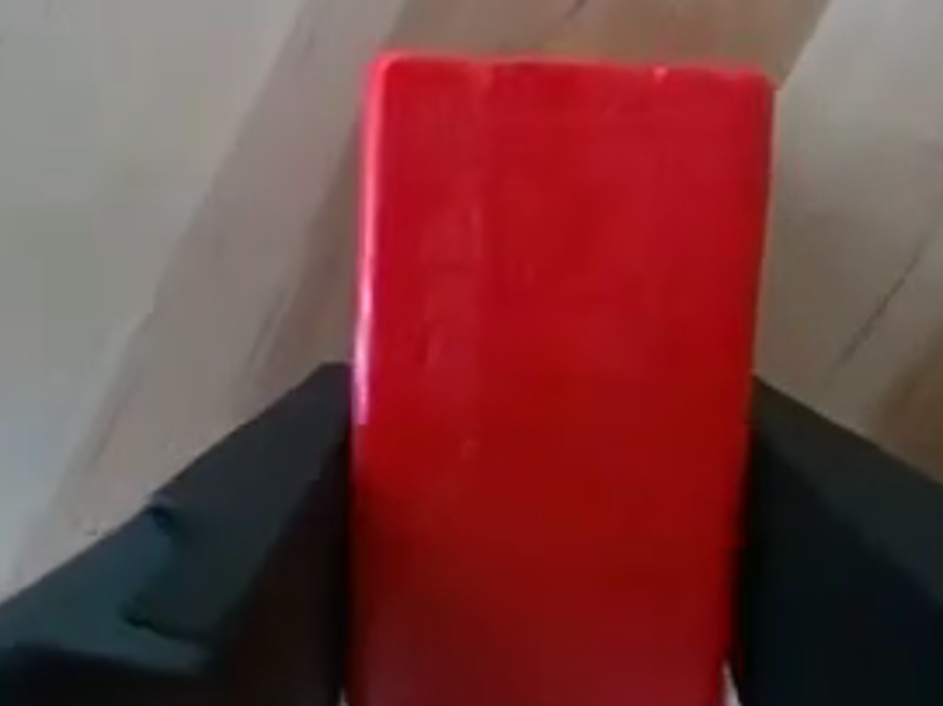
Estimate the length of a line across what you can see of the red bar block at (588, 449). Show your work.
Actual size ≈ 2.9 cm
Endpoints: (351, 438), (744, 457)
Size in the image = sqrt((744 - 351)^2 + (457 - 438)^2) = 393 px
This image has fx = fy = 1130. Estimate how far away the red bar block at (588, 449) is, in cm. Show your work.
Distance from the camera = focal length * actual size / size in the image = 1130 * 2.9 / 393 = 8.3 cm
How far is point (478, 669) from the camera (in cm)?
8.5
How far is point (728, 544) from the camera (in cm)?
8.4
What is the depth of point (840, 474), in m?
0.081
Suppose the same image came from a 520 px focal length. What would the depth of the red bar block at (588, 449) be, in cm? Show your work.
Distance from the camera = focal length * actual size / size in the image = 520 * 2.9 / 393 = 3.8 cm
